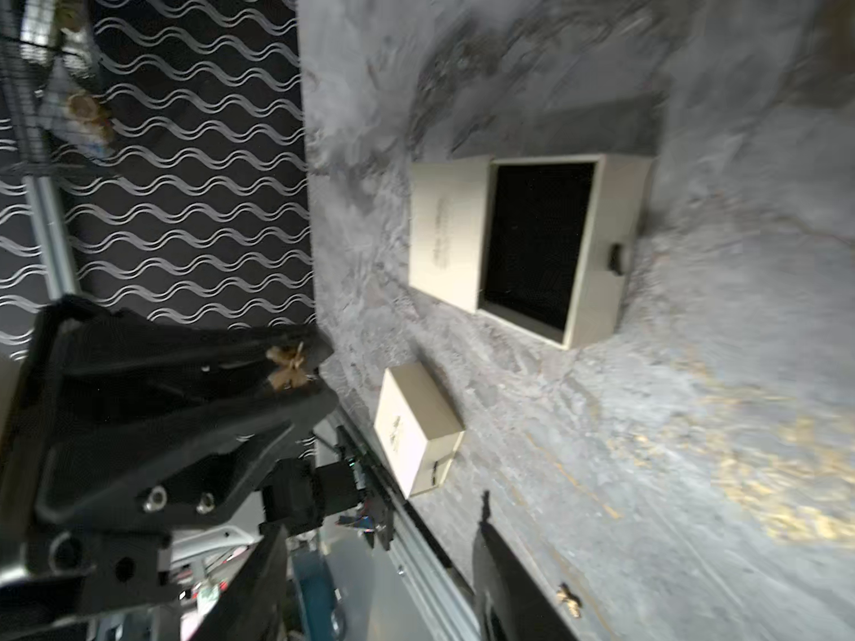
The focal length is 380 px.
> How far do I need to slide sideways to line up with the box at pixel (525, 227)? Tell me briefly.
Approximately 0.070 metres right.
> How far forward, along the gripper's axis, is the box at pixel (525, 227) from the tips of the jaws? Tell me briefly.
That'd be 0.130 metres.
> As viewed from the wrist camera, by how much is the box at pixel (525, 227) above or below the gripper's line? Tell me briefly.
I'd say 0.047 metres up.
